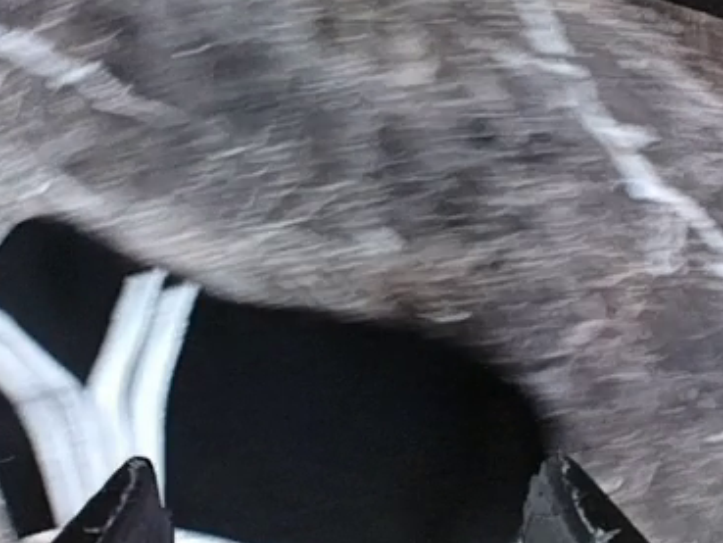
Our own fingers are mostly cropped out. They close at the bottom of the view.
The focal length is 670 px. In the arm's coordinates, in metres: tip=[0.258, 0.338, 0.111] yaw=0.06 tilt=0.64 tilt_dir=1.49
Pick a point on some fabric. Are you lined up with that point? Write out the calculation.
Fabric: pixel (359, 447)
Going straight down, the gripper lands at: (314, 440)
Error right in the image: about 0.013 m
Error up in the image: about -0.003 m
Image right, in the arm's axes = (cos(yaw), sin(yaw)) = (cos(0.06), sin(0.06)) = (0.998, 0.060)
Image up, in the arm's axes = (-sin(yaw), cos(yaw)) = (-0.060, 0.998)
Move = error right * image right + error up * image up = 0.013 * (0.998, 0.060) + (-0.003) * (-0.060, 0.998) = (0.013, -0.002) m
New position = tip + move = (0.258, 0.338) + (0.013, -0.002) = (0.271, 0.336) m
Length of the move = sqrt(0.013^2 + (-0.002)^2) = 0.013 m
Lined up (within 0.02 m)? 0.013 < 0.02, so yes
